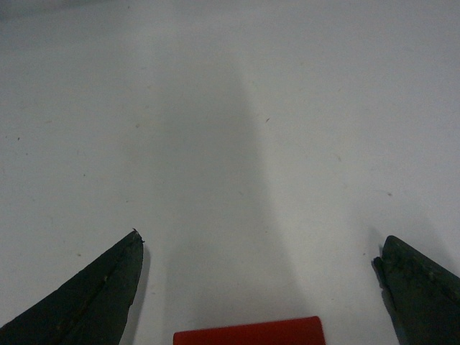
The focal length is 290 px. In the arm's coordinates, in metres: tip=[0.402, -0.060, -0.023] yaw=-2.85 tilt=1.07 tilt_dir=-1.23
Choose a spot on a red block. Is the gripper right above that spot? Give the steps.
Red block: at (297, 330)
Spot straight below the gripper: (262, 252)
Gap right in the image ≈ 0.010 m
Gap up in the image ≈ -0.027 m
Image right, in the arm's axes = (cos(yaw), sin(yaw)) = (cos(-2.85), sin(-2.85)) = (-0.958, -0.287)
Image up, in the arm's axes = (-sin(yaw), cos(yaw)) = (0.287, -0.958)
Move = gap right × image right + gap up × image up = 0.010 × (-0.958, -0.287) + (-0.027) × (0.287, -0.958) = (-0.017, 0.023) m
Goal = tip + move = (0.402, -0.060) + (-0.017, 0.023) = (0.385, -0.037) m
Length of the move = √((-0.017)² + 0.023²) = 0.029 m
Lined up (within 0.02 m)? 0.029 ≥ 0.02, so no
